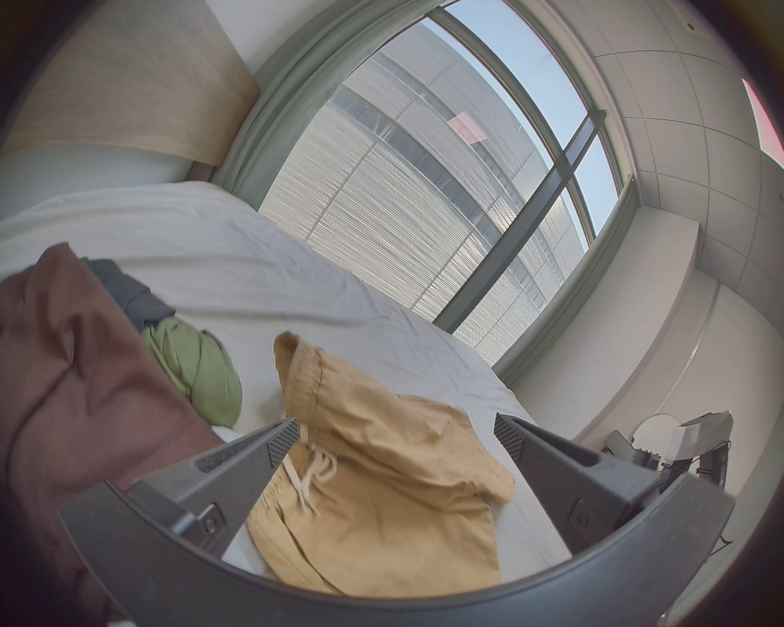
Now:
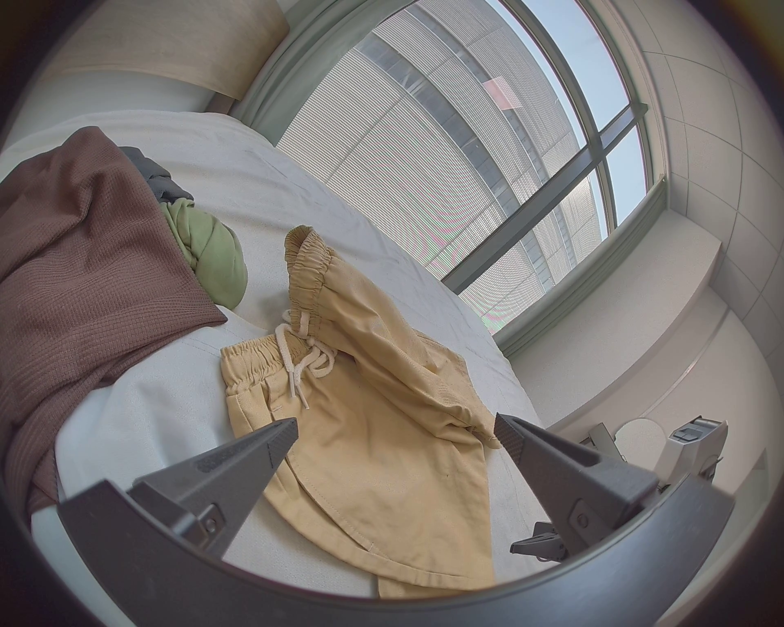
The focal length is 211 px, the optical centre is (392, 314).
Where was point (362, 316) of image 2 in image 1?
[359, 426]
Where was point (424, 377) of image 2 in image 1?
[426, 466]
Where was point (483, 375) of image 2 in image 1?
[487, 421]
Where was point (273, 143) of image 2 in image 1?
[255, 207]
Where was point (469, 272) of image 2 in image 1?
[459, 310]
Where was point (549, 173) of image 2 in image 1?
[522, 195]
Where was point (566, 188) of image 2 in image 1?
[542, 211]
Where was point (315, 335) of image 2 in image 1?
[315, 441]
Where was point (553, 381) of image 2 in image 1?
[560, 401]
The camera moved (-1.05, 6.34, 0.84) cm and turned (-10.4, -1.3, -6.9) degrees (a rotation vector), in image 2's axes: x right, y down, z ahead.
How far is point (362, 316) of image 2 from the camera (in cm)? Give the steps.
Match in image 1: (359, 426)
Lens distortion: too large to triangulate
Depth by eye ≈ 18.5 cm
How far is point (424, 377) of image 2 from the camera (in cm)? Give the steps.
Match in image 1: (426, 466)
Lens distortion: too large to triangulate
Depth by eye ≈ 21.3 cm
